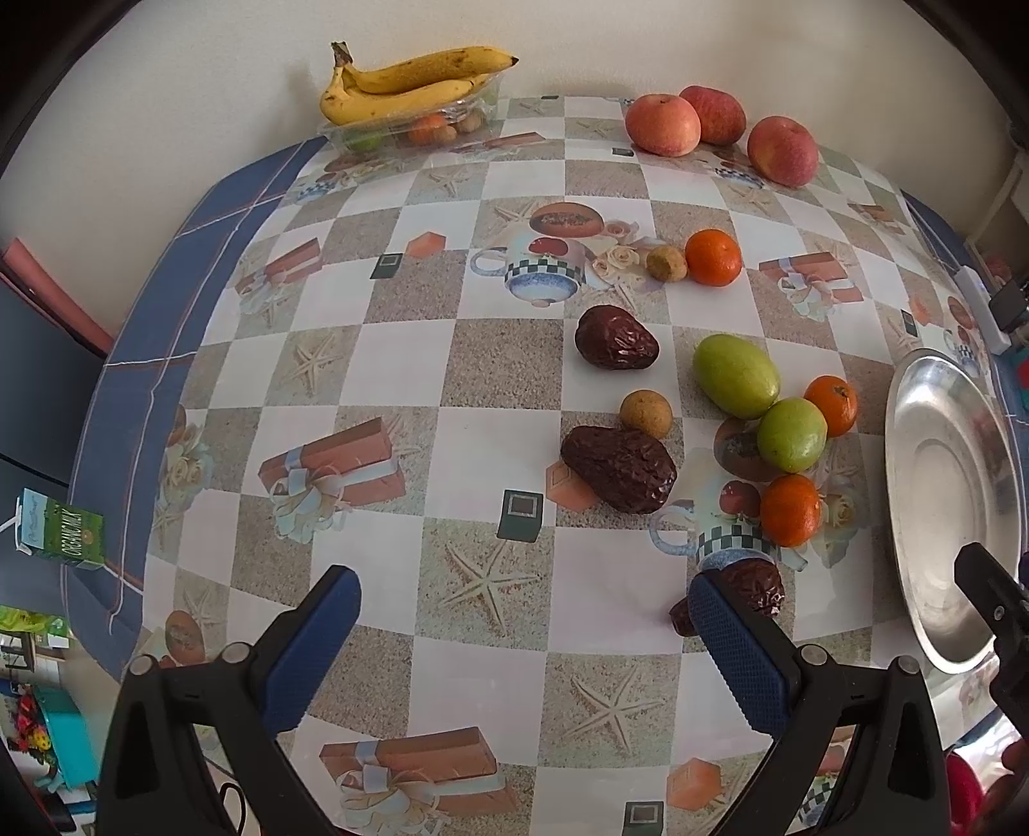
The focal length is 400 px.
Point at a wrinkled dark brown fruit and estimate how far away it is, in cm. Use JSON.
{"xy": [627, 465], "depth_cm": 16.5}
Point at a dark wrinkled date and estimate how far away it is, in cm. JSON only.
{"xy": [755, 579], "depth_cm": 14.3}
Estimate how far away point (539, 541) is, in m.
0.18
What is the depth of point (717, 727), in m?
0.14
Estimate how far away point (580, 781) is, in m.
0.14
